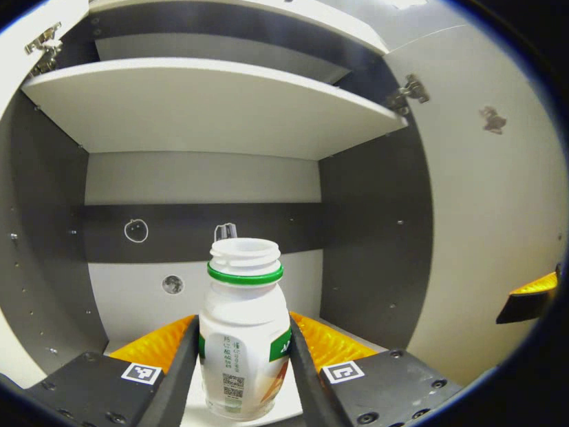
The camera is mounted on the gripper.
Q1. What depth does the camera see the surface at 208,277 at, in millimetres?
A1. Approximately 373 millimetres

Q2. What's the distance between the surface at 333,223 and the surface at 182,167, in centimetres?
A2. Approximately 33.0 centimetres

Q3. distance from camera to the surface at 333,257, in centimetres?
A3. Approximately 46.8 centimetres

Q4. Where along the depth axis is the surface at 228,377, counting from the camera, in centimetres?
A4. Approximately 8.8 centimetres

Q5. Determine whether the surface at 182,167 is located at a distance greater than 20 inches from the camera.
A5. No

